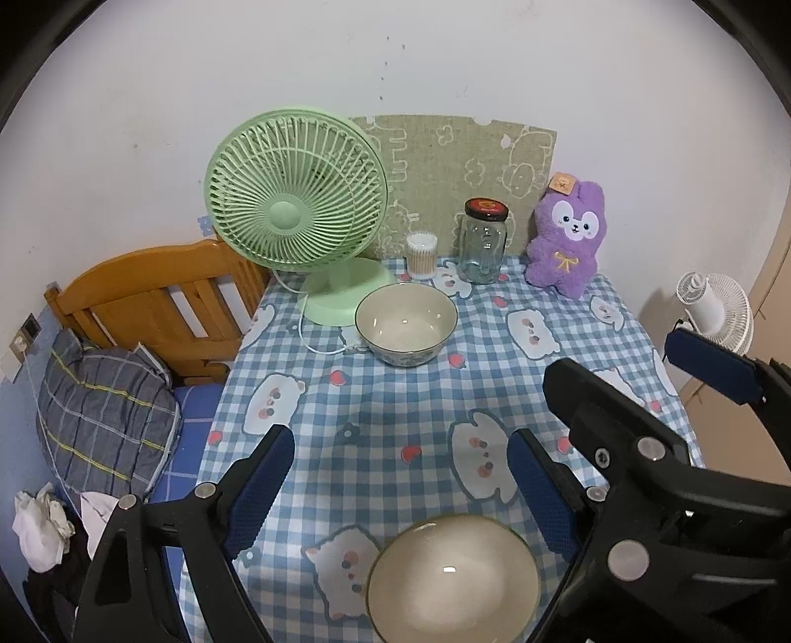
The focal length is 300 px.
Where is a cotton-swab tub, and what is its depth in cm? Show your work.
Position in the image: (421, 255)
Endpoints: (405, 255), (436, 256)
Apparent size = √((436 − 405)² + (256 − 255)²) = 31 px
Real size ≈ 5.3 cm
Distance = focal length × real size ÷ apparent size = 300 × 5.3 ÷ 31 = 51.3 cm
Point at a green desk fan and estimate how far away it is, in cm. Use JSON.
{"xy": [297, 208], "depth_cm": 27.7}
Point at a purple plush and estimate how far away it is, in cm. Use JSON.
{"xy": [569, 238], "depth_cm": 43.8}
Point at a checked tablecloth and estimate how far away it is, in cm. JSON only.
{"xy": [386, 411], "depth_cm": 36.4}
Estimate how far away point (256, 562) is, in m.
0.23
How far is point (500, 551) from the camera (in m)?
0.18
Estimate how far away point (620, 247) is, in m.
0.54
